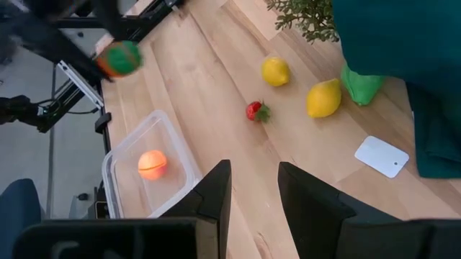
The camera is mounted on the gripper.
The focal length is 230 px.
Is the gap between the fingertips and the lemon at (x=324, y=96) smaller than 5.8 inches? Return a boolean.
False
